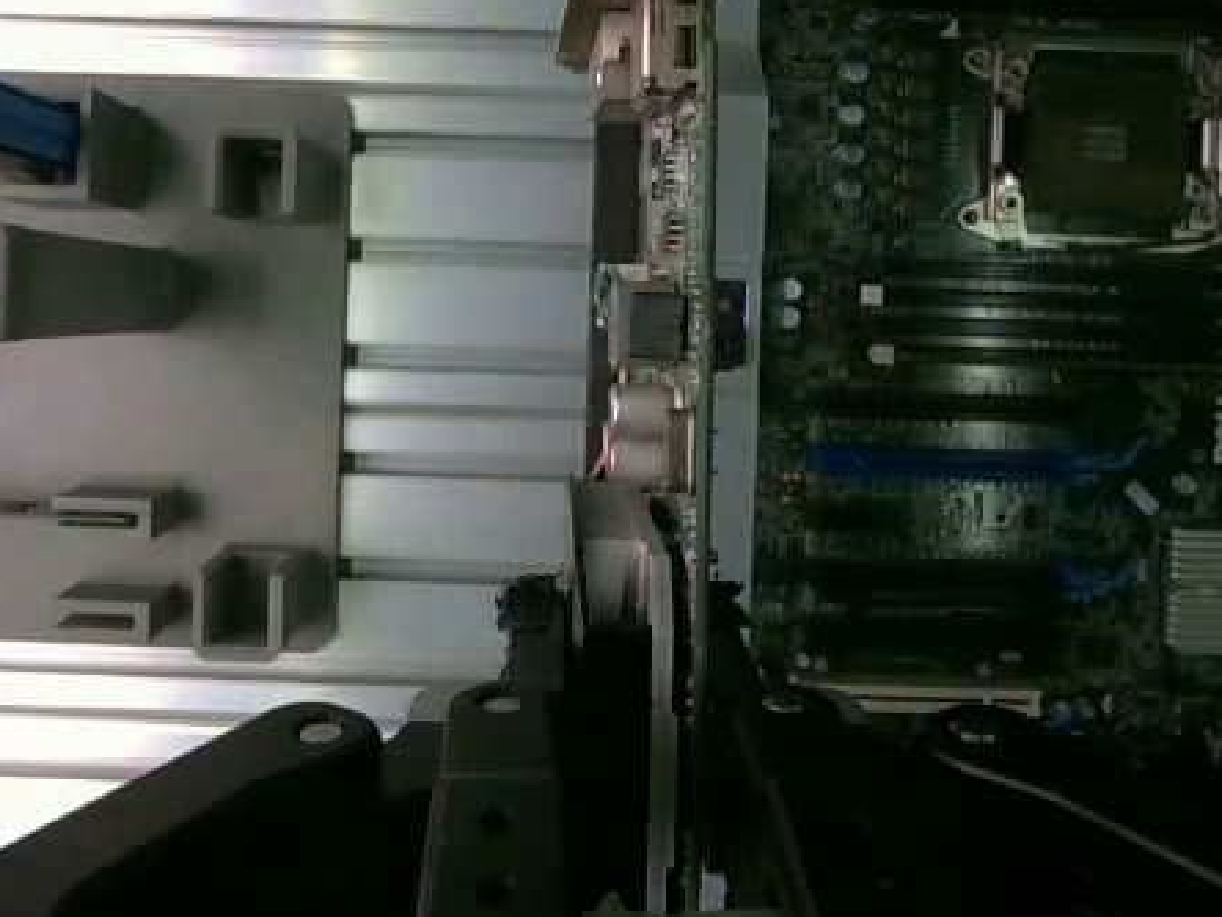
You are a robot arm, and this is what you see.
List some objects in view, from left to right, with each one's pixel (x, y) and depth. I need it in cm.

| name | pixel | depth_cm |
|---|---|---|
| blue plastic part | [838, 461] | 38.3 |
| blue plastic part | [1083, 585] | 37.4 |
| square CPU chip | [1107, 136] | 38.1 |

